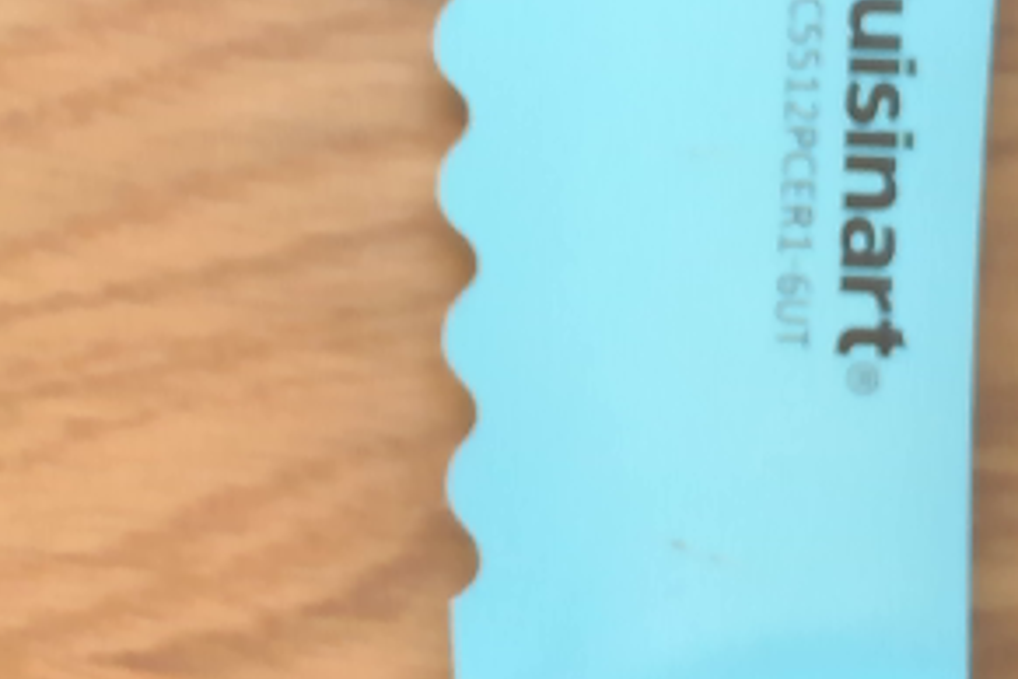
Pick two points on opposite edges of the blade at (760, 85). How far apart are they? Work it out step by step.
True size ≈ 3.5 cm
Edges: (454, 80), (985, 89)
Size in the image = √((985 - 454)² + (89 - 80)²) = 531 px
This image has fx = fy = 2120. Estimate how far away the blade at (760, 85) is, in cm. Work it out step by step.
Depth = focal length × true size / size in the image = 2120 × 3.5 / 531 = 14.0 cm
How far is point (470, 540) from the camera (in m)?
0.147
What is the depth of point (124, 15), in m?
0.150
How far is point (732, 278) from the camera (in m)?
0.139
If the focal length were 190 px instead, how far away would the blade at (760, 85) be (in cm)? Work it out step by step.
Depth = focal length × true size / size in the image = 190 × 3.5 / 531 = 1.3 cm
